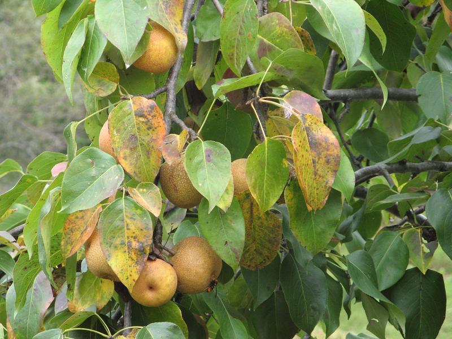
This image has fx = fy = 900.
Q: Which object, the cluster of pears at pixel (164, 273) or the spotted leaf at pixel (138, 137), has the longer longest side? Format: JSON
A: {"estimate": "cluster of pears"}
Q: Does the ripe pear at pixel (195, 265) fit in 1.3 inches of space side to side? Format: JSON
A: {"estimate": false}
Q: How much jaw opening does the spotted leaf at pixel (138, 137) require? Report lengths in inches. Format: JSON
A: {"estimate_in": 2.3}
